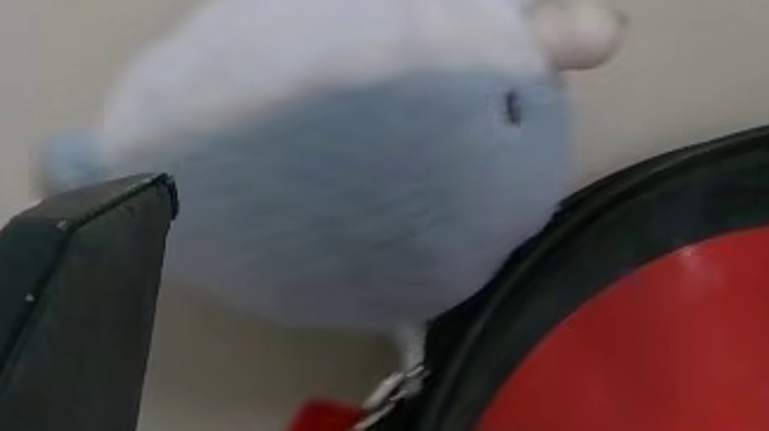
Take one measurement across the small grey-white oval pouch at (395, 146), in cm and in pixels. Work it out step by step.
True size ≈ 7.5 cm
Opposite edges: (147, 49), (555, 209)
Apparent size = √((555 - 147)² + (209 - 49)²) = 438 px
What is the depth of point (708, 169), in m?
0.168
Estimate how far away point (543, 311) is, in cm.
16.5
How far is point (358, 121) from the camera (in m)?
0.144
